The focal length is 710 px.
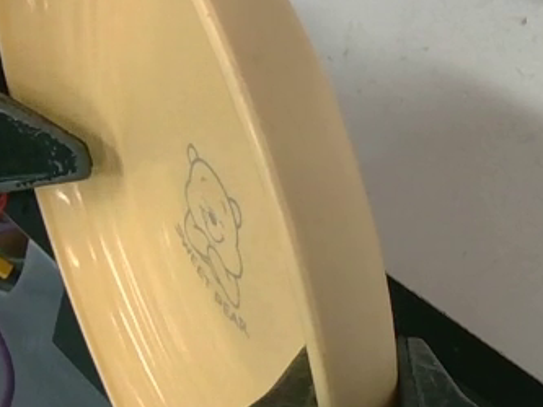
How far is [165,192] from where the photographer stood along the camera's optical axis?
0.212 meters

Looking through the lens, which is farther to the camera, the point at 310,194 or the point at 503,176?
the point at 503,176

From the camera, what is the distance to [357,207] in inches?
4.00

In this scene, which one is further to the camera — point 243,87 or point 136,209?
point 136,209

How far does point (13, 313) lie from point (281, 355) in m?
0.379

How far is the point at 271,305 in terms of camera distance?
0.167 metres

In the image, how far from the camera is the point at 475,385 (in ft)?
0.865

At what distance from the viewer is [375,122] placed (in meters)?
0.295

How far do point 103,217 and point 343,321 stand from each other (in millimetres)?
166

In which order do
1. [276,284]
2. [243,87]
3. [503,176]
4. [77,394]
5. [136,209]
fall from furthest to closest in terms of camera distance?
[77,394], [503,176], [136,209], [276,284], [243,87]

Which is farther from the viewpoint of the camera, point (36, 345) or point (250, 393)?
point (36, 345)

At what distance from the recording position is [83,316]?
0.263 meters

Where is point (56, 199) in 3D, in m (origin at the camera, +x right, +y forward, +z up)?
(-0.074, 0.264, 0.001)

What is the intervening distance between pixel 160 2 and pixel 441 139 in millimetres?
136

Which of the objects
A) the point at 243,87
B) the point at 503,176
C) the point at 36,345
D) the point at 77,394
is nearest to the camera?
the point at 243,87

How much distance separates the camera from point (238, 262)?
17.8cm

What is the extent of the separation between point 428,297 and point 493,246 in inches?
1.40

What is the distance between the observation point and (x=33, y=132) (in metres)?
0.238

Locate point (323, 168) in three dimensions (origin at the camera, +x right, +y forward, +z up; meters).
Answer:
(0.007, 0.099, 0.005)

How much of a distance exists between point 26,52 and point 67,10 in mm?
28

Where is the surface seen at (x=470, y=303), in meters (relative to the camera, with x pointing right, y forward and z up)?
(0.077, 0.264, -0.039)

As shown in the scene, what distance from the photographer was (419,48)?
0.919ft

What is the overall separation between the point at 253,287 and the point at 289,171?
3.33 inches
